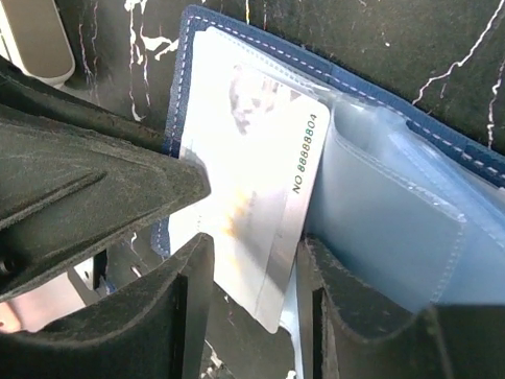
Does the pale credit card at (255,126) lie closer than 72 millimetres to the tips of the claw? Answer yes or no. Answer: yes
